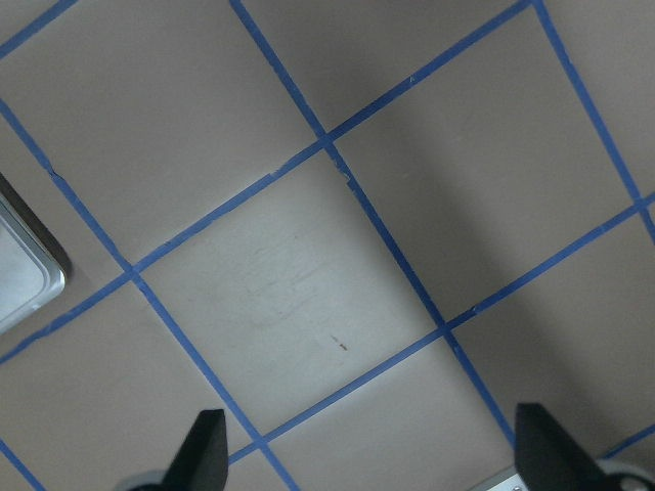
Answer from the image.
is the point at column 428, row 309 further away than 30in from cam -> no
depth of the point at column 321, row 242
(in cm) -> about 49.0cm
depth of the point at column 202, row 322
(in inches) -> about 19.8in
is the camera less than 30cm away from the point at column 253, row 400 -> no
